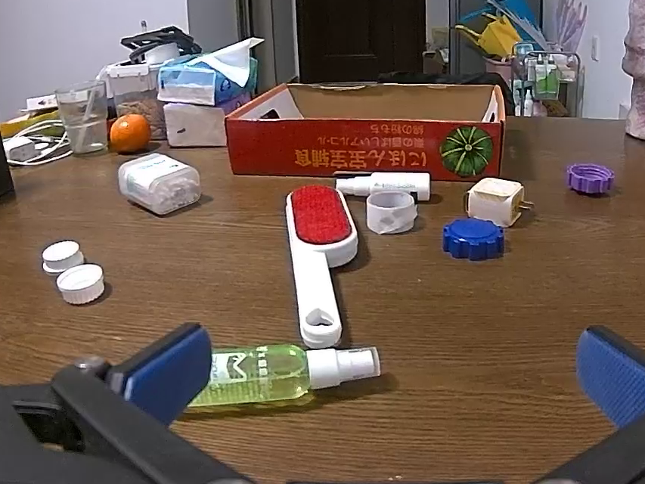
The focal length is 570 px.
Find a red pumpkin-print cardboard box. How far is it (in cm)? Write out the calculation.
Location: (300, 130)
Edge pixels: (226, 130), (503, 133)
Size in the image = √((503 - 226)² + (133 - 130)²) = 277 px
True size ≈ 32.0 cm
Depth = focal length · true size / size in the image = 570 · 32.0 / 277 = 65.8 cm
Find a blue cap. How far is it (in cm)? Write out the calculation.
Location: (472, 239)
Edge pixels: (442, 238), (503, 238)
Size in the image = 503 - 442 = 61 px
True size ≈ 5.1 cm
Depth = focal length · true size / size in the image = 570 · 5.1 / 61 = 47.7 cm
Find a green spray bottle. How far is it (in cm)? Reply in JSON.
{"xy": [279, 372], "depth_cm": 29.5}
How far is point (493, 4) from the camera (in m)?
2.715
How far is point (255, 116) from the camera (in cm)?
72.3
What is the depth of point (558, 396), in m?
0.305
